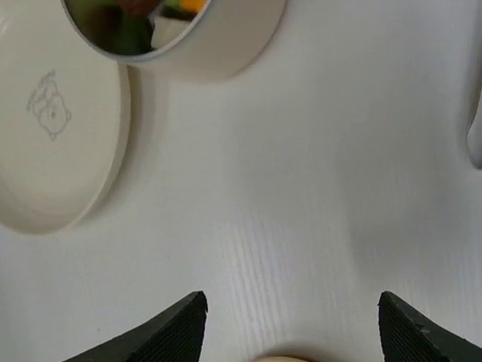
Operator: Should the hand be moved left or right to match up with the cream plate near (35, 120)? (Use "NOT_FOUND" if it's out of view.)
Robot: My answer: left.
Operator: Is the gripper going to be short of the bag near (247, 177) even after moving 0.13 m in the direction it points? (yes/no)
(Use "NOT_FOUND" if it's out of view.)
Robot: NOT_FOUND
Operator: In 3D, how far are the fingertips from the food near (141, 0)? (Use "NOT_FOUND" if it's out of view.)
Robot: Something like 0.207 m.
